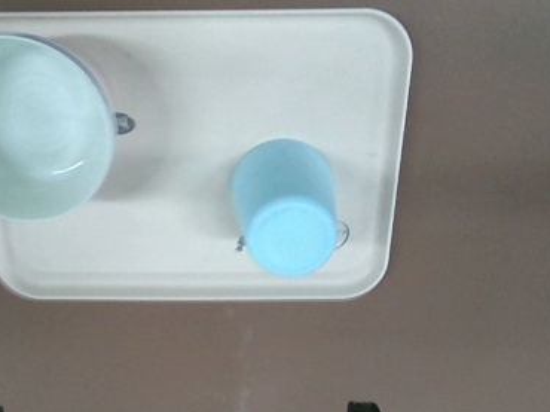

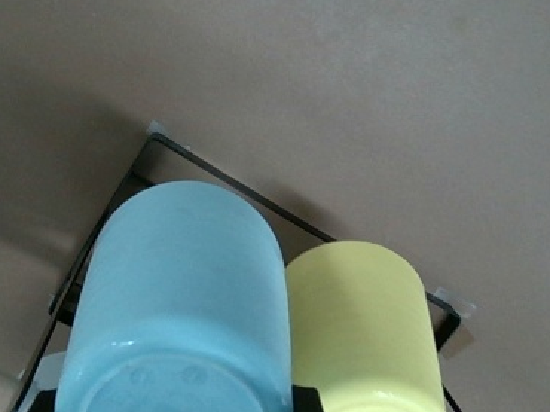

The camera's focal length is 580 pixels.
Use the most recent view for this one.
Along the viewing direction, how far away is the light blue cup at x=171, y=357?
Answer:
128 mm
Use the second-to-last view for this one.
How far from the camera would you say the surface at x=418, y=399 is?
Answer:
526 mm
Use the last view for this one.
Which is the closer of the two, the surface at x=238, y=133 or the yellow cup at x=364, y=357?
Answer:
the yellow cup at x=364, y=357
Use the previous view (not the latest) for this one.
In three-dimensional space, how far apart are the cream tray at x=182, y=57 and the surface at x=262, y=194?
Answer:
110 mm
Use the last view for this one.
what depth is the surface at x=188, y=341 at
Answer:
129 mm
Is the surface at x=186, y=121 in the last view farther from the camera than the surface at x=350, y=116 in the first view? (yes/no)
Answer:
no
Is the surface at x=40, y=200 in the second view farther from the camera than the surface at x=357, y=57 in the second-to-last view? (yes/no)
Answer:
no
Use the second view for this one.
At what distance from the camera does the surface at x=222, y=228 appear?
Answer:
176 mm
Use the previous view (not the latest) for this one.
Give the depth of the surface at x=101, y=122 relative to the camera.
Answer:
365 mm
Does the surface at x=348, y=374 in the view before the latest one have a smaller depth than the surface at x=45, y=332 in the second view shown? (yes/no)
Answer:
no
